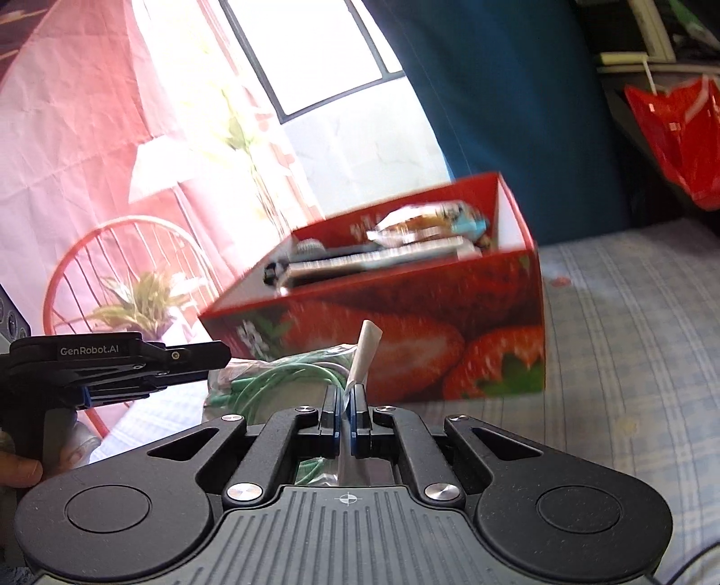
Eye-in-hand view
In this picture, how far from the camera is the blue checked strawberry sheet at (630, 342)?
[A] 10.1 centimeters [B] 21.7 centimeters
[B]
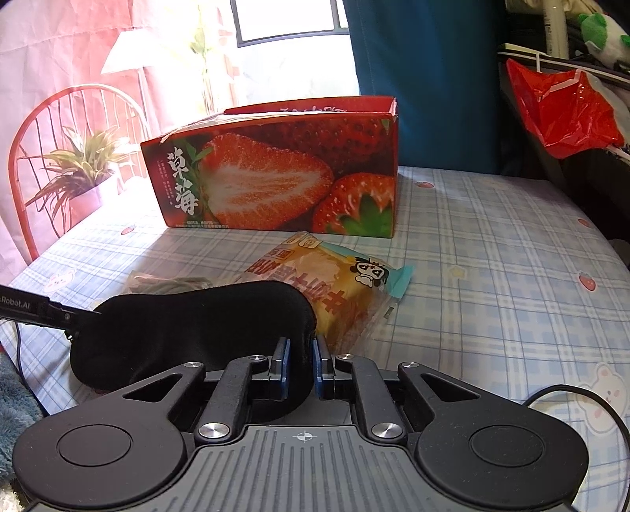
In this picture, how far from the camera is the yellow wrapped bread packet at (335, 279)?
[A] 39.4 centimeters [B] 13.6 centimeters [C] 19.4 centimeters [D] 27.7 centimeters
[C]
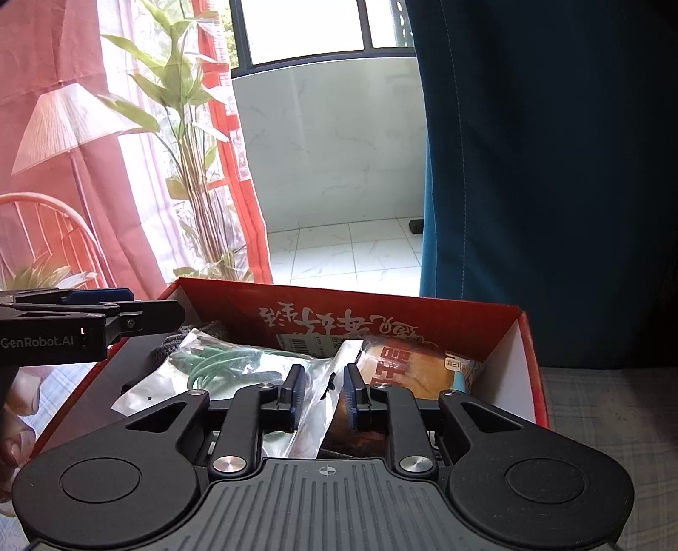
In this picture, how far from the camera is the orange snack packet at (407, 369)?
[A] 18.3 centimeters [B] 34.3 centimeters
[A]
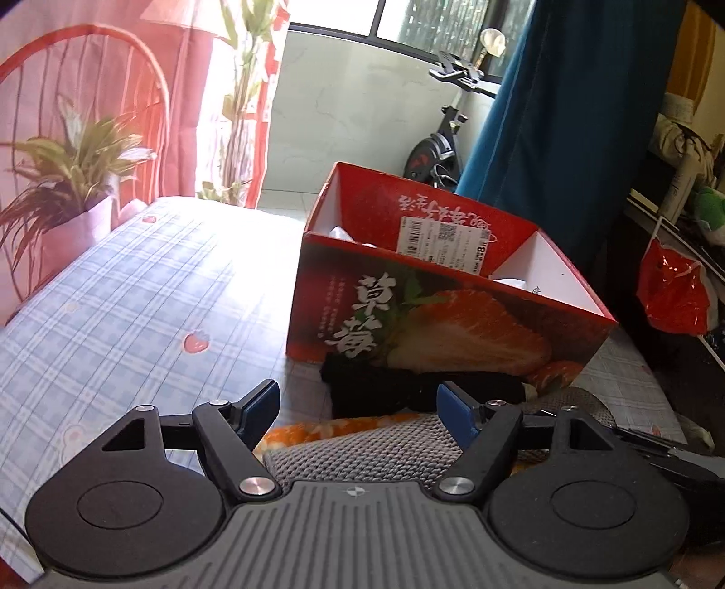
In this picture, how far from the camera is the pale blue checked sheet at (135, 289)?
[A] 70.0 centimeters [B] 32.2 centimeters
[B]
